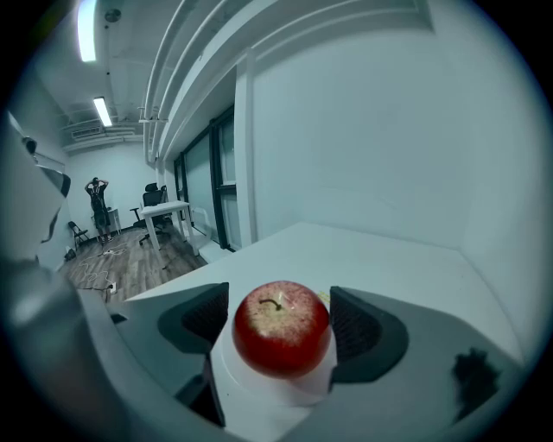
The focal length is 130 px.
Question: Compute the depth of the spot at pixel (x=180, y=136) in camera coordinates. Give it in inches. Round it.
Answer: 61 in, roughly.

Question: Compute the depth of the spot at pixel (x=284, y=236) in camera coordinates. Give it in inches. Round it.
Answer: 16 in, roughly.

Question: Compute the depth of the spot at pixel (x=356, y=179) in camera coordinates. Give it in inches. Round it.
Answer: 15 in, roughly.

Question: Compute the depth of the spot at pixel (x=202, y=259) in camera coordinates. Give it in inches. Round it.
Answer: 64 in, roughly.

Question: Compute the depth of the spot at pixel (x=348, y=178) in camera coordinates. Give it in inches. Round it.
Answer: 16 in, roughly.

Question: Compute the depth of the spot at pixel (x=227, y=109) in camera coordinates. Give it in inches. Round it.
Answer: 42 in, roughly.

